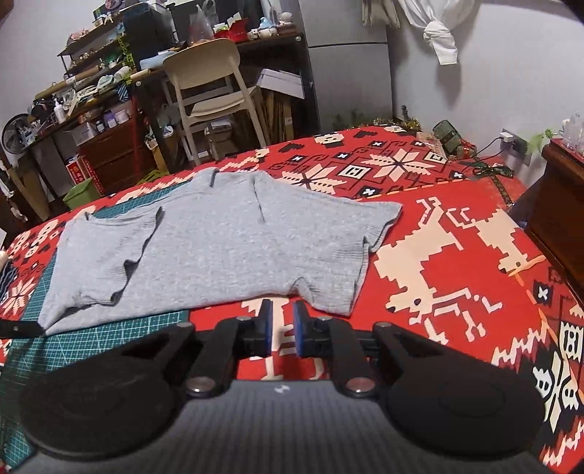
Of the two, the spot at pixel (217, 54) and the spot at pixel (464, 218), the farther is the spot at pixel (217, 54).
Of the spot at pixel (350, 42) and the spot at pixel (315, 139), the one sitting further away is the spot at pixel (350, 42).
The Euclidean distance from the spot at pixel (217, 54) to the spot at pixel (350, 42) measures 77.4 centimeters.
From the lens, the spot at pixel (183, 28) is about 130.2 centimeters away.
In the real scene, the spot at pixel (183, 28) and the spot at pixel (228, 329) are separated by 199.9 centimeters, point to point.
